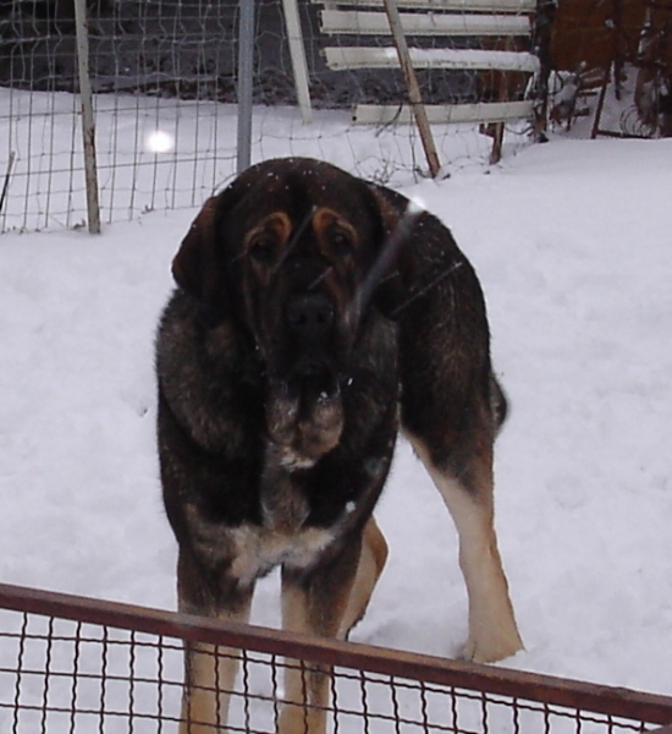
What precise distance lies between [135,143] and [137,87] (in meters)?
1.89

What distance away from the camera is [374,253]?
2949mm

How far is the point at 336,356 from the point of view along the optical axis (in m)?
2.77

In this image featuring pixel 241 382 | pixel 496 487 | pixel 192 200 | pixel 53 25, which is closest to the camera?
pixel 241 382

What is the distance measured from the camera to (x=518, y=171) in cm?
848

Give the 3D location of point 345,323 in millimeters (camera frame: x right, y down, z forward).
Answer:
(22, -106, 2715)

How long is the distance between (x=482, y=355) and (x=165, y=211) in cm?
408

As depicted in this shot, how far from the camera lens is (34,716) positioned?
3.28 metres

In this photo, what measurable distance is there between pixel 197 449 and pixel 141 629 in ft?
2.69

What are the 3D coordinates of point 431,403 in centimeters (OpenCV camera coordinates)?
(31, 12, 357)

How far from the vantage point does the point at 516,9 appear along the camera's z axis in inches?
362

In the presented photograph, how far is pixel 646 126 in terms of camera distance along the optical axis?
1034cm

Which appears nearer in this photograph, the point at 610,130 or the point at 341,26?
the point at 341,26

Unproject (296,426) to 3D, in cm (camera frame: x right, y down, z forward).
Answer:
(-10, 15, 291)

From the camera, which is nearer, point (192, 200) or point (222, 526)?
point (222, 526)

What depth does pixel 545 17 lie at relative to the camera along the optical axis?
31.1 feet

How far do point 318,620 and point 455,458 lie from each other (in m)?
0.78

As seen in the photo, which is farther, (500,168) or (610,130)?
(610,130)

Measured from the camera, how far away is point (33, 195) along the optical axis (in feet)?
25.7

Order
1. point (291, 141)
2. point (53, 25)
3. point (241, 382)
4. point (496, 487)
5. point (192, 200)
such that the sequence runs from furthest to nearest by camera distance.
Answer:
point (53, 25)
point (291, 141)
point (192, 200)
point (496, 487)
point (241, 382)

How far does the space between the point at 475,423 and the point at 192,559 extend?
1126 millimetres

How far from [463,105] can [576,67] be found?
2.38 meters

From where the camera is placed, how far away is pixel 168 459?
119 inches
